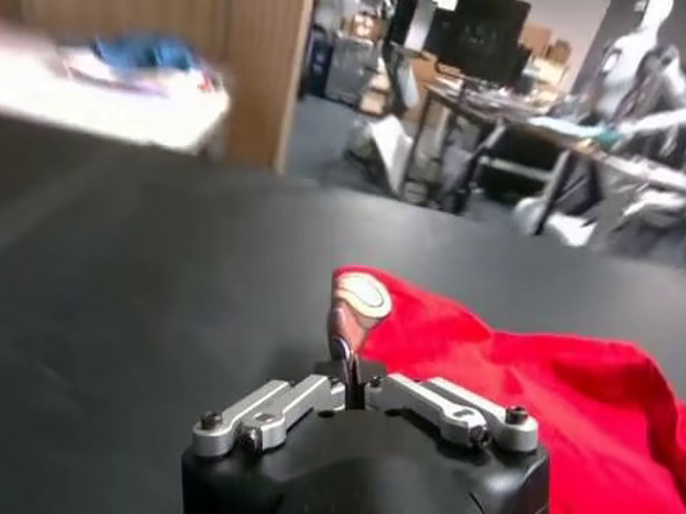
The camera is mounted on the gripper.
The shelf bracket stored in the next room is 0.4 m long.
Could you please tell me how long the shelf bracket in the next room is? 0.4 m
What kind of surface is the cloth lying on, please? It is lying on a dark, flat tabletop.
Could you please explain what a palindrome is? A palindrome is a word or phrase that reads the same forwards and backwards, such as "level".
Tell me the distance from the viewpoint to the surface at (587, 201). approx. 2.841m
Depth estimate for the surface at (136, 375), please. approx. 0.243m
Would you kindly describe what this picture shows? A robot gripper is over a dark table with a bright red cloth on it, and a cluttered room with desks and boxes is visible in the background.
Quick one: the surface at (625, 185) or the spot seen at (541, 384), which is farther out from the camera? the surface at (625, 185)
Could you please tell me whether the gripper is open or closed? It looks closed.
